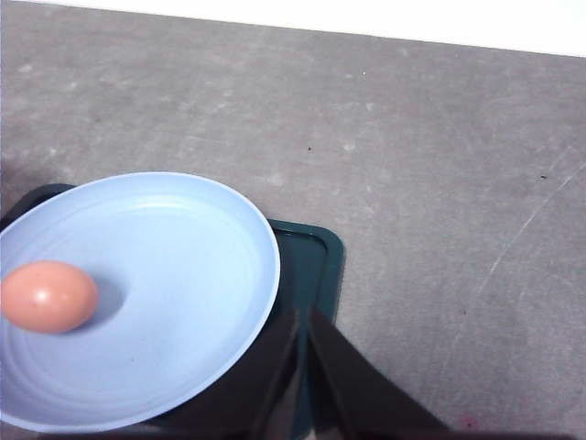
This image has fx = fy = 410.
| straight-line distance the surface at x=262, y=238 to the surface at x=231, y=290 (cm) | 4.2 |
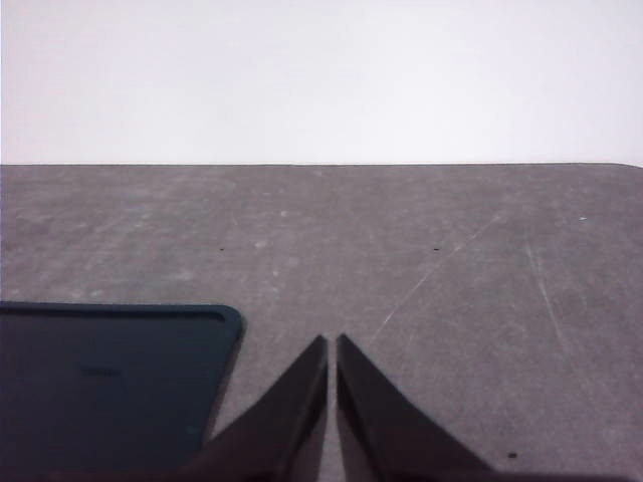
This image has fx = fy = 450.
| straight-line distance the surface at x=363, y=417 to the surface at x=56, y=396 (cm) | 28.1 |
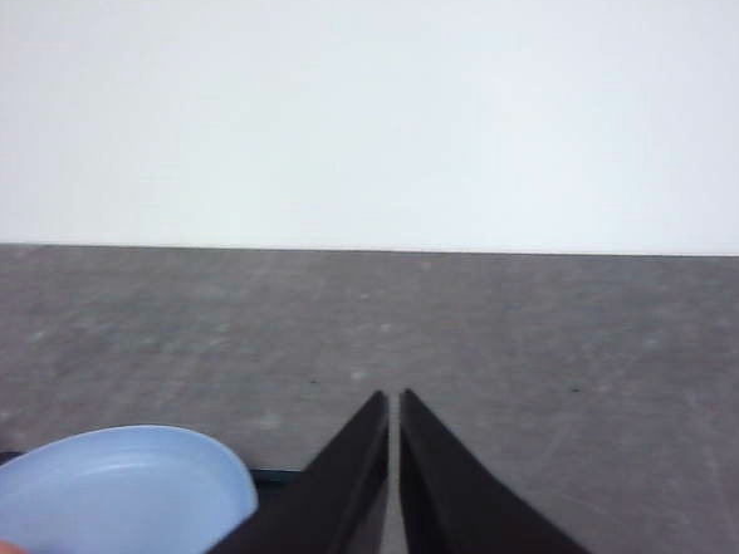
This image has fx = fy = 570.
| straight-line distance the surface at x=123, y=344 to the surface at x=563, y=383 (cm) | 41.2 |
